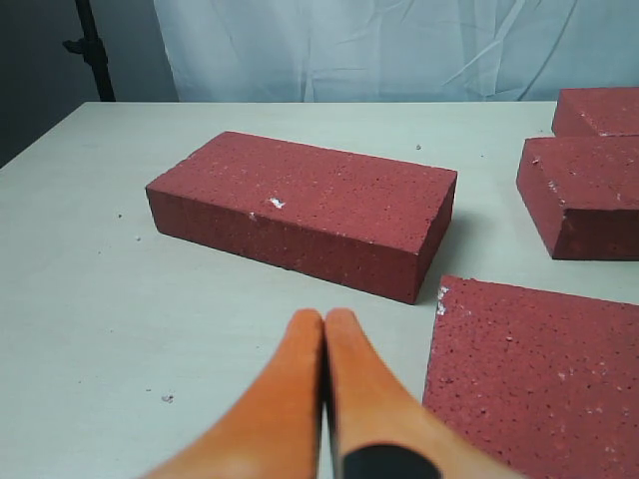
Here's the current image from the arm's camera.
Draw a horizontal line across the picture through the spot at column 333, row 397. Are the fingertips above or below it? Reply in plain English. The fingertips appear above the spot at column 333, row 397 in the picture.
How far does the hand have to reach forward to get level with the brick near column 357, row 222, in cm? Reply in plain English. To be level with the brick near column 357, row 222, the gripper must still advance 23.7 centimetres.
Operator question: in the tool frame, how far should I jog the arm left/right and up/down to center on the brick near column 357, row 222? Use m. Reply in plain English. The alignment correction needed for the brick near column 357, row 222 in the gripper frame is 0.027 metres to the right and 0.059 metres down.
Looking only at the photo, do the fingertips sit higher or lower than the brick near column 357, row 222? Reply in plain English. In the photo, the fingertips appear lower than the brick near column 357, row 222.
